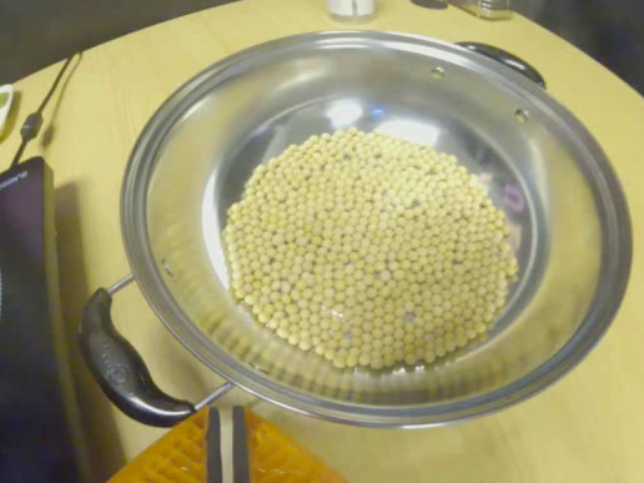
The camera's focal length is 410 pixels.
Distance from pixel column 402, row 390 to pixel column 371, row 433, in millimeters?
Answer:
34 millimetres.
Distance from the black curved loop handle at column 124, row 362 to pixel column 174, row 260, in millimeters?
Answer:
72 millimetres.
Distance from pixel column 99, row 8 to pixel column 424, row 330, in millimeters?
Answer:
590 millimetres.
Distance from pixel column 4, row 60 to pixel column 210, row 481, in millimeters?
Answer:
636 millimetres.
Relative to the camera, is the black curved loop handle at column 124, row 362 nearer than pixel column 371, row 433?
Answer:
Yes.
